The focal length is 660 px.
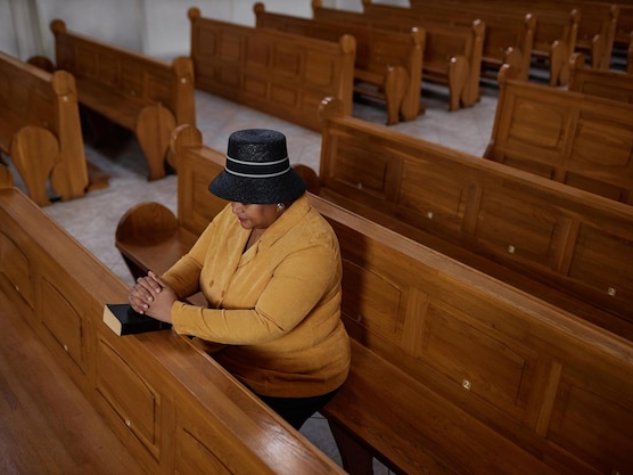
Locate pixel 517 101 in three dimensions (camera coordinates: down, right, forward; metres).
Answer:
(-0.94, 1.39, 4.55)

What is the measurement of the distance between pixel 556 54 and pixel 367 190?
5.34 metres

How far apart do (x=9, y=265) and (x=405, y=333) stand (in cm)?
170

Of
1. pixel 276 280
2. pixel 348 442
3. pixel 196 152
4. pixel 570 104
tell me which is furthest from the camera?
pixel 570 104

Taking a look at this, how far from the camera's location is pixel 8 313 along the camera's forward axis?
9.15 ft

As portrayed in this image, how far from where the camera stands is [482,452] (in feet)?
7.08

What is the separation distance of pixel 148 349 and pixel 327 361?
0.61 metres

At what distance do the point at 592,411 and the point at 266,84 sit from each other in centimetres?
602

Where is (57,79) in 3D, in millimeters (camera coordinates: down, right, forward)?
(-1161, -1900, 4837)

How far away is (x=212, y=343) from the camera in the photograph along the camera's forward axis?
7.57 ft

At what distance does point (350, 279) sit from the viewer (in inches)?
107

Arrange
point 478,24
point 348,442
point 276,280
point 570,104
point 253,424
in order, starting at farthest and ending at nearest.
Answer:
point 478,24 > point 570,104 > point 348,442 > point 276,280 > point 253,424

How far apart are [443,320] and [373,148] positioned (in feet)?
5.51

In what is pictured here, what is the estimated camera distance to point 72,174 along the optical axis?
17.0 feet

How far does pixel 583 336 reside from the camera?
189 cm

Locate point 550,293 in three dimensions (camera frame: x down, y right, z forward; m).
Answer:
(0.26, 1.07, 3.01)

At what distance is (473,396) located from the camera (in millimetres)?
2328

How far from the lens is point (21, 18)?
8260mm

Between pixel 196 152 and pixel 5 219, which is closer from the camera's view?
pixel 5 219

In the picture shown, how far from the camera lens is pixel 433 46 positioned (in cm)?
786

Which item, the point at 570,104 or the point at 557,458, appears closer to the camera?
the point at 557,458

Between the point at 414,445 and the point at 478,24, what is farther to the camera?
the point at 478,24

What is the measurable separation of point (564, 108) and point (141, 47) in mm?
6980
